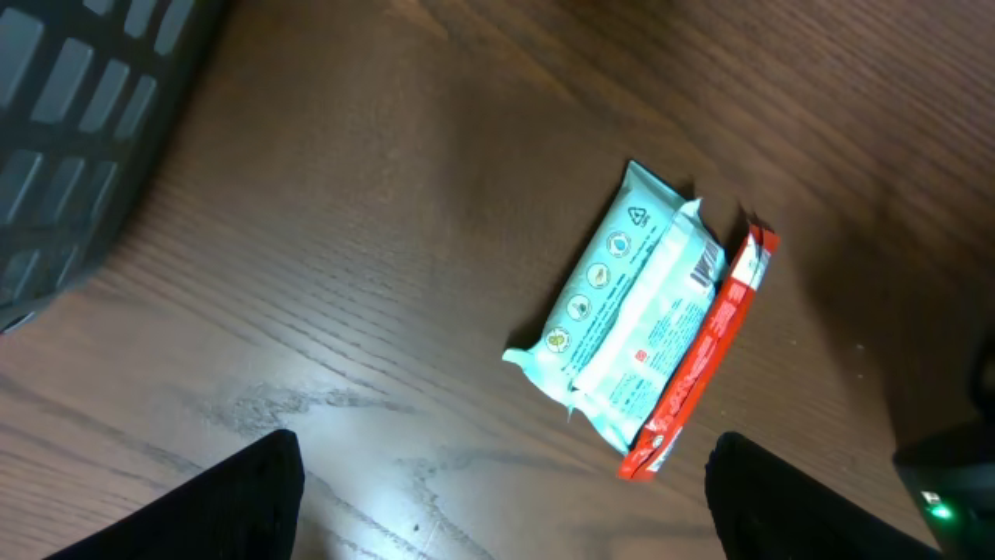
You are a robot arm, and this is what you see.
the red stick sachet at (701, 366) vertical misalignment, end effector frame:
down by 84 mm
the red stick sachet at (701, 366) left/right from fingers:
right by 106 mm
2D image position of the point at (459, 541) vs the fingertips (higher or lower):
lower
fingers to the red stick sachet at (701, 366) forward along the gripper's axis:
147 mm
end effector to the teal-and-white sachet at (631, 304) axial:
152 mm
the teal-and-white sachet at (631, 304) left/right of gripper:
right
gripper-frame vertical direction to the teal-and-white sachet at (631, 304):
down
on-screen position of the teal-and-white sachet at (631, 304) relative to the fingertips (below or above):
above
